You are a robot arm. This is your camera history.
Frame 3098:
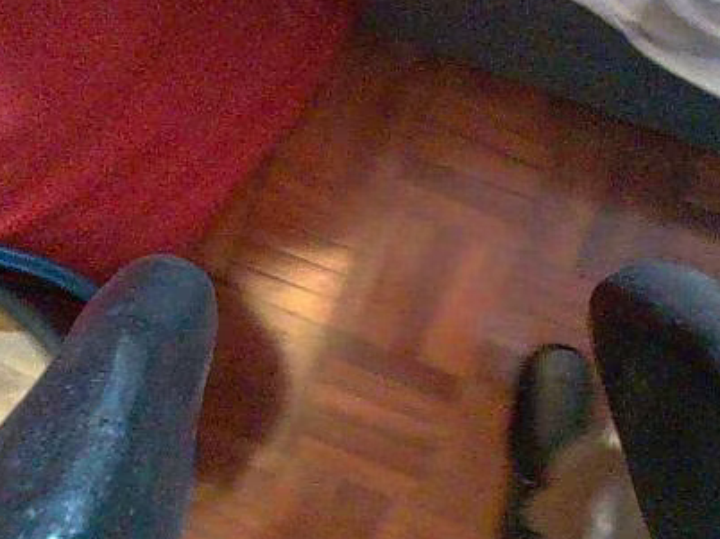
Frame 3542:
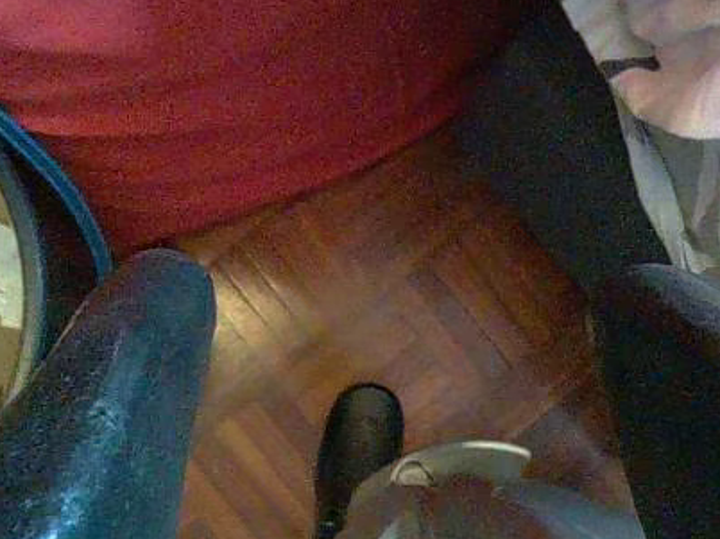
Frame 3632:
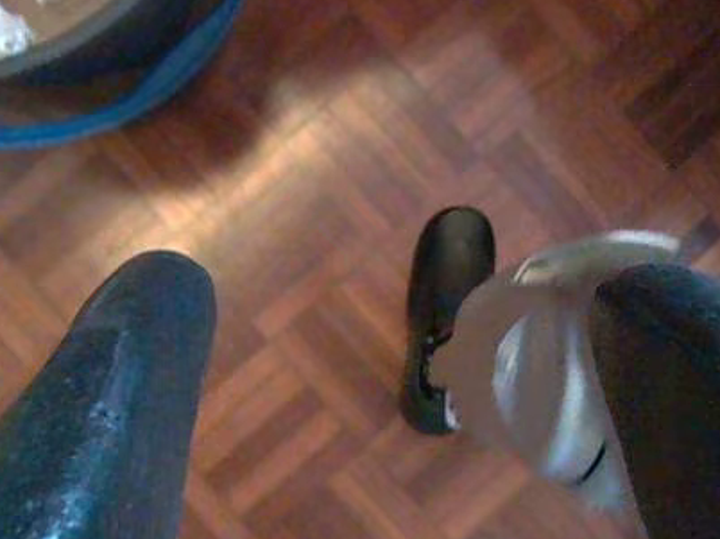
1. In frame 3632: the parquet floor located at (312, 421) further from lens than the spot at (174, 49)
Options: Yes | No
Yes
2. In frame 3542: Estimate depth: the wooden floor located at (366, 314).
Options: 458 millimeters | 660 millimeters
660 millimeters
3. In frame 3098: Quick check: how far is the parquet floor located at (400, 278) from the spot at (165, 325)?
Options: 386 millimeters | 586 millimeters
586 millimeters
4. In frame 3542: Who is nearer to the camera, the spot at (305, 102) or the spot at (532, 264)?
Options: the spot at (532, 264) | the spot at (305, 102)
the spot at (305, 102)
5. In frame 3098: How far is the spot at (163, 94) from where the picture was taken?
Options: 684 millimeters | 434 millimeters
434 millimeters
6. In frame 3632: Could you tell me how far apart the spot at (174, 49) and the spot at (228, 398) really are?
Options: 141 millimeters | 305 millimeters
305 millimeters
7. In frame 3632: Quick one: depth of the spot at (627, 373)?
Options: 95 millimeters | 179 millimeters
95 millimeters
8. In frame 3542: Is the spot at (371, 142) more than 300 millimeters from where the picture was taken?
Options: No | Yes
Yes
